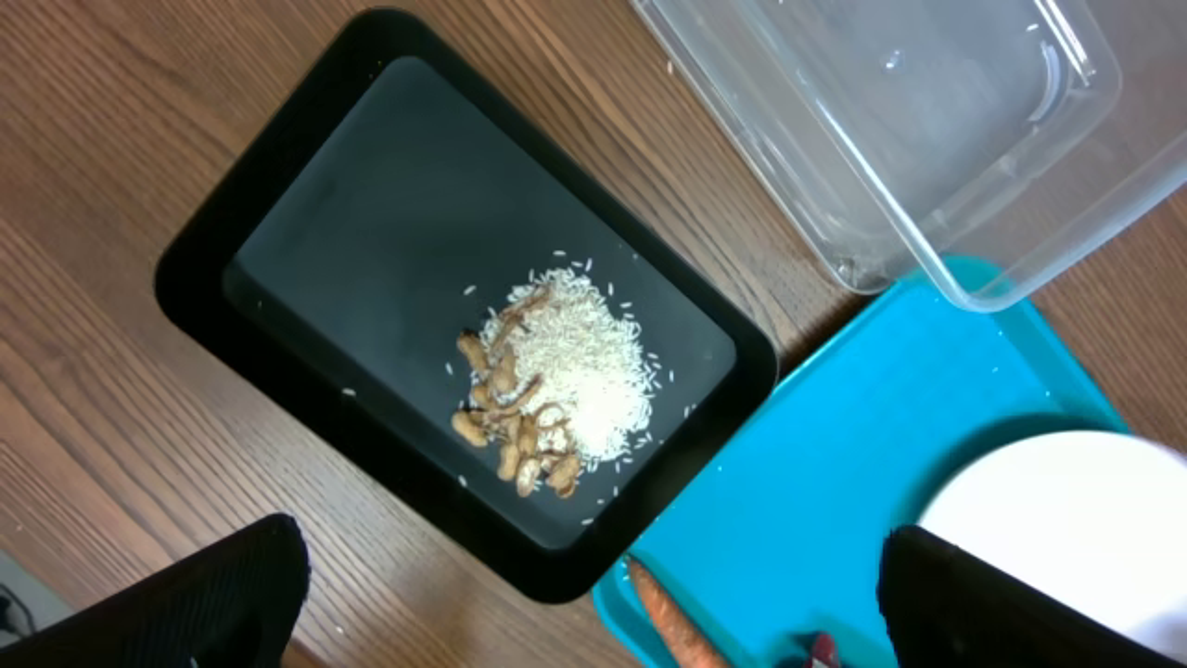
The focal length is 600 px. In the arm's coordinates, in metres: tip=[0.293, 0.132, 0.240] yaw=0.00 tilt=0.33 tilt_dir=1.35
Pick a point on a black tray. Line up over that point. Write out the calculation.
Black tray: at (397, 197)
Where the gripper would land: (562, 341)
Error right in the picture ~ -0.088 m
Error up in the picture ~ 0.076 m
Picture right, in the arm's axes = (cos(yaw), sin(yaw)) = (cos(0.00), sin(0.00)) = (1.000, 0.000)
Picture up, in the arm's axes = (-sin(yaw), cos(yaw)) = (0.000, 1.000)
Move = error right * picture right + error up * picture up = -0.088 * (1.000, 0.000) + 0.076 * (0.000, 1.000) = (-0.088, 0.076) m
Goal = tip + move = (0.293, 0.132) + (-0.088, 0.076) = (0.205, 0.208) m
Distance to move = sqrt((-0.088)**2 + 0.076**2) = 0.116 m
Lined up to begin with (within 0.02 m)? 0.116 >= 0.02, so no
